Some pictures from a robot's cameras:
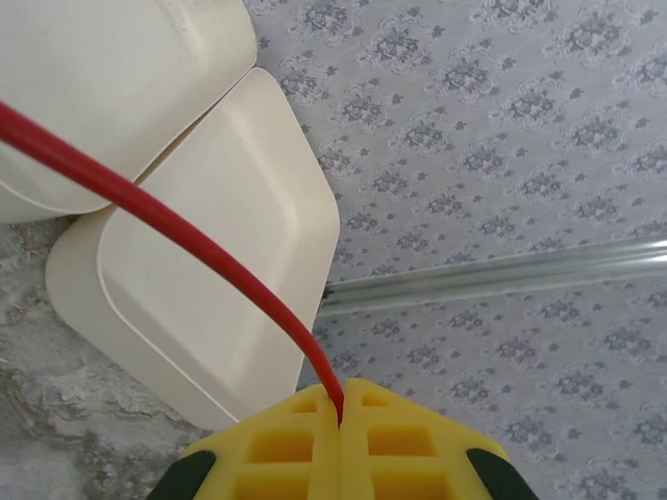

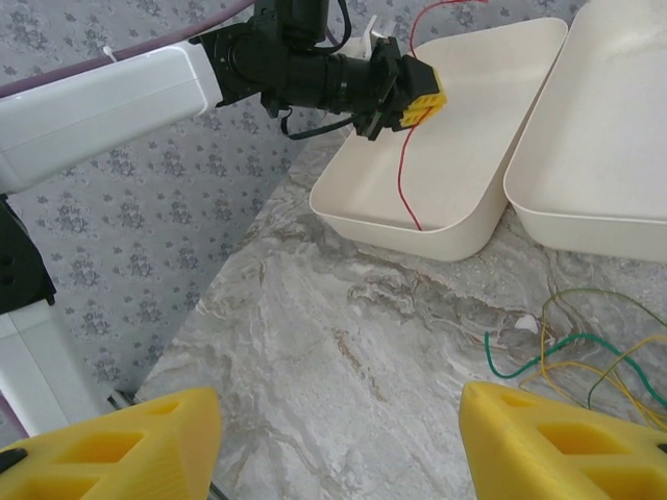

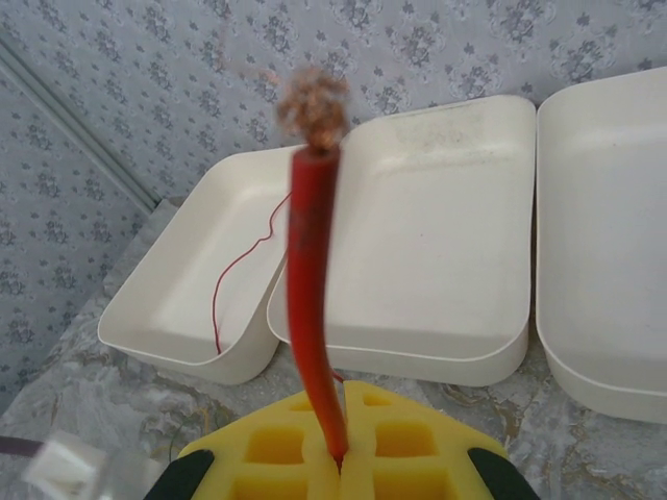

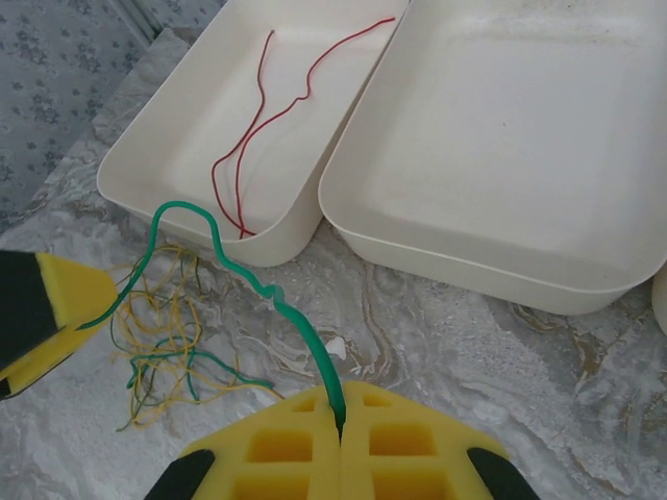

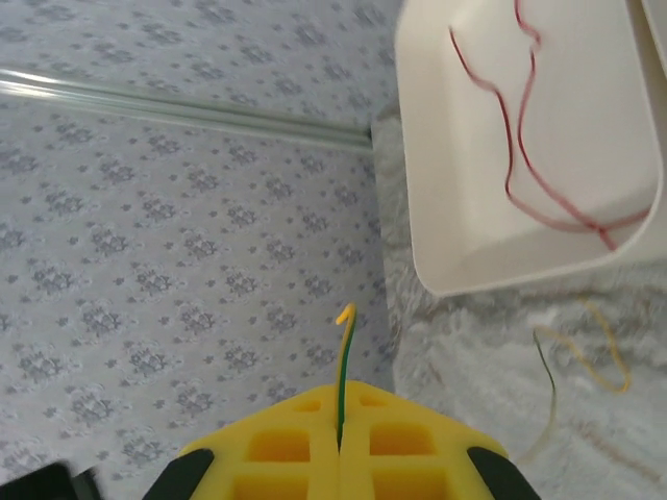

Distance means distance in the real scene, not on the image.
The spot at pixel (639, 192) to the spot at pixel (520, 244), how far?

Close to 11.8 centimeters.

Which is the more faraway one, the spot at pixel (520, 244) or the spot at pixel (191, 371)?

The farther one is the spot at pixel (191, 371).

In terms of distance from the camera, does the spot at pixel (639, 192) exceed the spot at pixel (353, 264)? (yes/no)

no

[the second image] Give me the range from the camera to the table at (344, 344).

That's 49.7 centimeters.

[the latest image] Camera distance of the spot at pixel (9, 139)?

59.0 centimeters from the camera.

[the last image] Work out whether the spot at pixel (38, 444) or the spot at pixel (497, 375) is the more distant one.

That would be the spot at pixel (38, 444).

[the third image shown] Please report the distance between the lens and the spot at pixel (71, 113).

76.4 centimeters.

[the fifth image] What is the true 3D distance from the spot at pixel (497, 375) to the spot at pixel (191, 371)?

The distance is about 41.6 centimeters.

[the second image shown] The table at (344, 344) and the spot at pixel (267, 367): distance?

Best guess: 11.8 centimeters.

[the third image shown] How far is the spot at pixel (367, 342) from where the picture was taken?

Its depth is about 44.1 centimeters.

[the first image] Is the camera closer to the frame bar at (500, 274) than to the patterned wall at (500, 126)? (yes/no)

no

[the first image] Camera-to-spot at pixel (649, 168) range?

The depth is 50.1 centimeters.

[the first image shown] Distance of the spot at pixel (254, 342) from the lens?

About 48.4 centimeters from the camera.

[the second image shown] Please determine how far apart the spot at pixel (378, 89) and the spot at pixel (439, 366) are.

Roughly 29.2 centimeters.

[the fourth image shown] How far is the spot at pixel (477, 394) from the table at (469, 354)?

That's roughly 3.1 centimeters.

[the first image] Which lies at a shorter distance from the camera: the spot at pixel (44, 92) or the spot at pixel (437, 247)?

The spot at pixel (44, 92), it seems.

